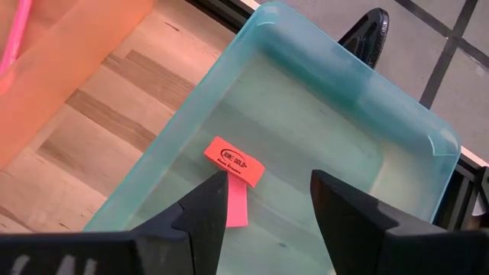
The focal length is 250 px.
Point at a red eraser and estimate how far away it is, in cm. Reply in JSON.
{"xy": [228, 156], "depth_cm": 20.7}
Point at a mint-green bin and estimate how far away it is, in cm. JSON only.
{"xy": [289, 98], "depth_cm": 23.8}
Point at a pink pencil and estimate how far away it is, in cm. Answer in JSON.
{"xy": [17, 29], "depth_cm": 20.0}
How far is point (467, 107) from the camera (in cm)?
136.6
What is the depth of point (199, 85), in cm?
15.7
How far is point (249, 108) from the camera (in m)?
0.230
